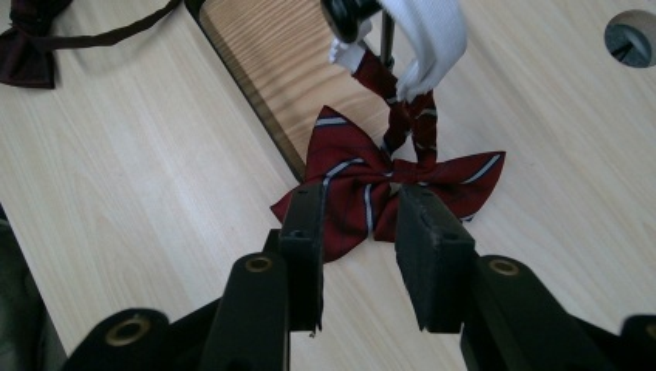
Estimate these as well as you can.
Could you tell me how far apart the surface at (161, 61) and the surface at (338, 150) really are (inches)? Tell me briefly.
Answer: ~7.3 in
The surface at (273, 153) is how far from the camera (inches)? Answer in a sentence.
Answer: That's 10.8 in.
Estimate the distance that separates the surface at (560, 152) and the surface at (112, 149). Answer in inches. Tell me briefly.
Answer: approx 14.4 in
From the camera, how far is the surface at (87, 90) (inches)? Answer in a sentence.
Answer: The camera is 11.6 in from the surface at (87, 90).
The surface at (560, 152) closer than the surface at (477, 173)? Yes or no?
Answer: no
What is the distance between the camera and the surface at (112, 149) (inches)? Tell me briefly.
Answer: Roughly 11.2 in.
